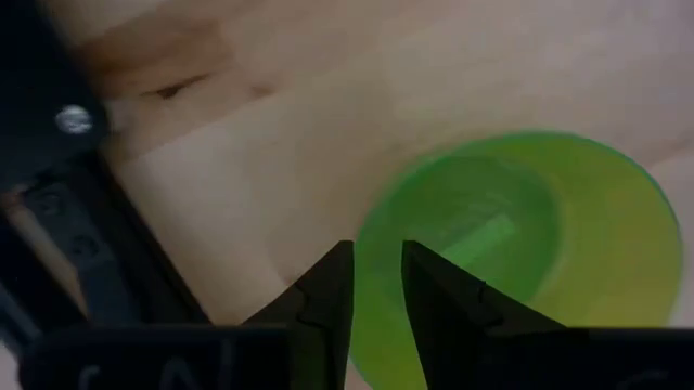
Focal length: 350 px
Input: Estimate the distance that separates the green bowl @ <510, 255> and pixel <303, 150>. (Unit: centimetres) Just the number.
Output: 10.4
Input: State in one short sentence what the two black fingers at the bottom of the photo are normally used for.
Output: They are used to grip and hold objects.
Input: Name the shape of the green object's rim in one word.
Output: Round
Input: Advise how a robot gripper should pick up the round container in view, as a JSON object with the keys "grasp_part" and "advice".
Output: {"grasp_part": "rim", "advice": "Place one finger inside and one outside the wall, then close gently and lift it level."}
